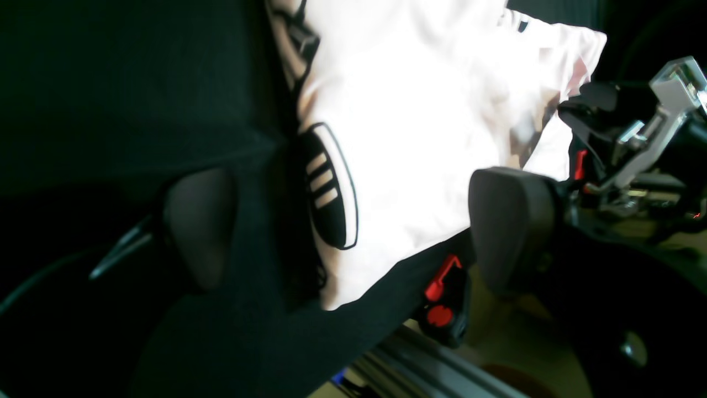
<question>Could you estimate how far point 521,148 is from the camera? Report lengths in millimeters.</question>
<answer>330 mm.</answer>
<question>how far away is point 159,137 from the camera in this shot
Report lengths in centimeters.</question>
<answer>12.7 cm.</answer>
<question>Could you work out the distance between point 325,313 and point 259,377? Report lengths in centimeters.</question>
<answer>5.3 cm.</answer>
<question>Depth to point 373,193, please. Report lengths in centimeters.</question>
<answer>19.5 cm.</answer>
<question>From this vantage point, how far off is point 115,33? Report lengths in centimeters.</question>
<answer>11.4 cm.</answer>
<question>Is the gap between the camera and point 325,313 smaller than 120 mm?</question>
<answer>No.</answer>
